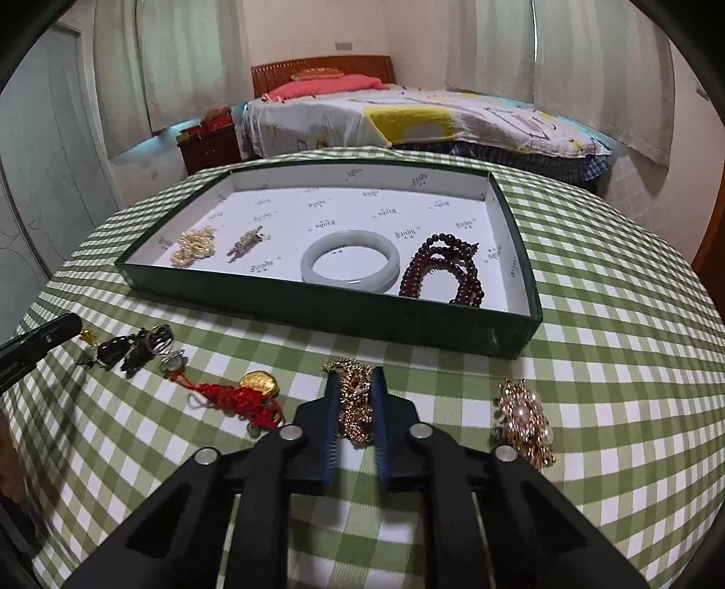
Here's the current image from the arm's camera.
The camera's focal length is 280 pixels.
> Camera-to-point at x=183, y=388 range?
Around 13.9 cm
> How much distance lies between the point at x=183, y=388 and the shallow green cardboard tray near x=290, y=306, point to point?
Around 8.3 cm
> Which one is closer up, the point at x=592, y=321 or the point at x=412, y=224?
The point at x=592, y=321
> What distance is the shallow green cardboard tray near x=290, y=306 from the camera at?
Around 15.4 cm
> Compute the norm of the vector from the point at x=412, y=224 to the point at x=278, y=166.
Around 19.2 cm
> How far is the point at x=278, y=166 from me, looking through this camera?
Around 30.5 cm
> If I'm looking through this camera, how far away is the point at x=152, y=311?
Around 18.8 cm
> What distance is the point at x=403, y=234 from the camera at?
Around 22.5 cm
